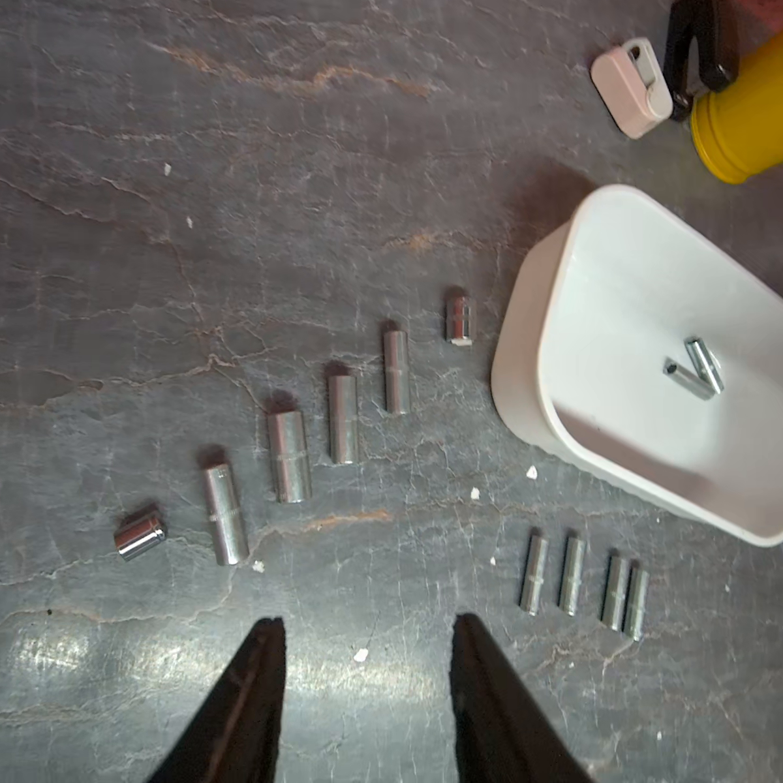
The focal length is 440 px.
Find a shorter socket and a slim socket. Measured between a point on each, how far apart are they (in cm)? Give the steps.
Shorter socket: at (616, 575), depth ≈ 31.9 cm
Slim socket: at (395, 338), depth ≈ 27.0 cm
Gap across the image ≈ 22.6 cm
Depth gap = 31.9 − 27.0 = 4.9 cm
Straight-line distance = √(gap across the image² + depth gap²) = √(22.6² + 4.9²) = 23.1 cm
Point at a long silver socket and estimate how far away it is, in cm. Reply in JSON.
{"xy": [286, 433], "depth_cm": 23.7}
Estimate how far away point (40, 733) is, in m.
0.204
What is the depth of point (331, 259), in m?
0.271
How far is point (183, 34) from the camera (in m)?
0.251
